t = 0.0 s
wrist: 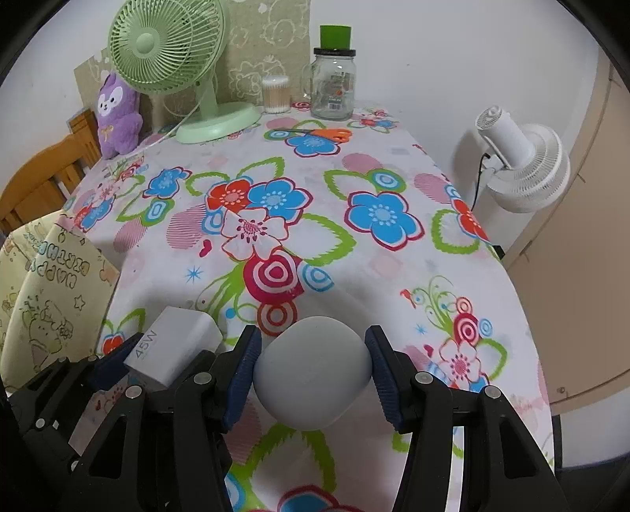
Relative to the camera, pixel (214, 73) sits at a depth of 0.295 m.
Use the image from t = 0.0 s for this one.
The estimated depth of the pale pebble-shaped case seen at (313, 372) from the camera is 0.097 m.
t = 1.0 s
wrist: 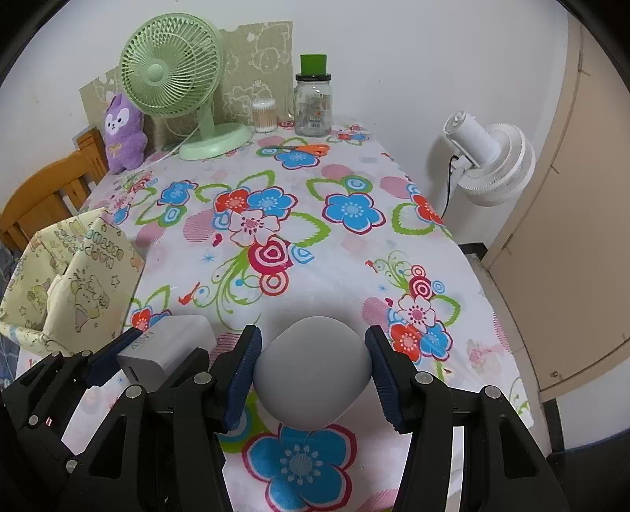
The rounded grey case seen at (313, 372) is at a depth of 0.097 m.
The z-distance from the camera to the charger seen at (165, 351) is 0.107 m.
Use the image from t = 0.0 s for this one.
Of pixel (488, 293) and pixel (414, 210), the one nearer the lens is pixel (488, 293).
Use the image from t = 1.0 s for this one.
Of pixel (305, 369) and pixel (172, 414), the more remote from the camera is pixel (305, 369).
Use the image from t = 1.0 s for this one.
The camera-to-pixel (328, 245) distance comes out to 0.269 m.
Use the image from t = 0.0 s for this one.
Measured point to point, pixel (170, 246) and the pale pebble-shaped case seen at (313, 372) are 0.196 m apart.
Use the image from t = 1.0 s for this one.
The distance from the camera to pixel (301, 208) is 0.311 m.
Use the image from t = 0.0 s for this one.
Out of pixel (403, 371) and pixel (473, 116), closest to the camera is pixel (403, 371).
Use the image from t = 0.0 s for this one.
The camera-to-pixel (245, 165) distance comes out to 0.288 m.
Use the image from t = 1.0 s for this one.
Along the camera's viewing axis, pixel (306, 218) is 0.297 m out.
